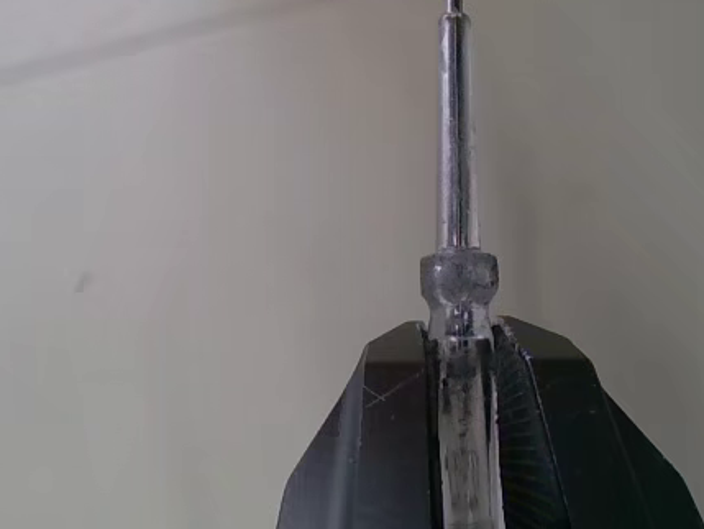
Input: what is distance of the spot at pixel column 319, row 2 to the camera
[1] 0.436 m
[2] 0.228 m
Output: 2
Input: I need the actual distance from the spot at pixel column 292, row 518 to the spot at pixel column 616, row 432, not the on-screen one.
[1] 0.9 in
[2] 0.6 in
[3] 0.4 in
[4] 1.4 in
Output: 4
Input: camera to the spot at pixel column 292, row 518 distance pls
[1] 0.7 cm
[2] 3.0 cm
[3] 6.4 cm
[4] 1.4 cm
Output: 3
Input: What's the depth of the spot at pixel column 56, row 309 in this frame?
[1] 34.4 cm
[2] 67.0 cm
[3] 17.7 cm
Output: 3
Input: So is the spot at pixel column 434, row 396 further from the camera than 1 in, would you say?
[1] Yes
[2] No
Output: 1
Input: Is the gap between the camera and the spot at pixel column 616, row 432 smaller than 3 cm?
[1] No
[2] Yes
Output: 1
